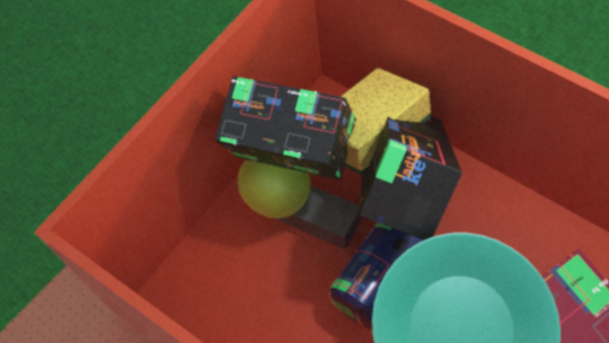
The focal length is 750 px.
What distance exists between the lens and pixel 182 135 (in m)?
0.755

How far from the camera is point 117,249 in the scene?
30.09 inches

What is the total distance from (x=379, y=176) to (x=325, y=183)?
8.91 inches

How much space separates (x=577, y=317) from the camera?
0.711 m

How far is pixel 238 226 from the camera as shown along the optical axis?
878 mm

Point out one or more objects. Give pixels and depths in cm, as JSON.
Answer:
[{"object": "box", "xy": [287, 126], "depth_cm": 70.7}]

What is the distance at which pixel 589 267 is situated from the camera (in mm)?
745

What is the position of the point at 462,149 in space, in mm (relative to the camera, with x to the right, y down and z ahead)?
(191, -26, 895)

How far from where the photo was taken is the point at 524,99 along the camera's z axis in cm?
74.4

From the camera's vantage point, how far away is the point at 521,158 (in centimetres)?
83.0

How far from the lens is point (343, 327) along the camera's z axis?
31.87 inches

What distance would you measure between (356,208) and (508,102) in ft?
0.659

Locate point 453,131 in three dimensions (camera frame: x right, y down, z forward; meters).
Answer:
(0.176, -0.047, 0.876)
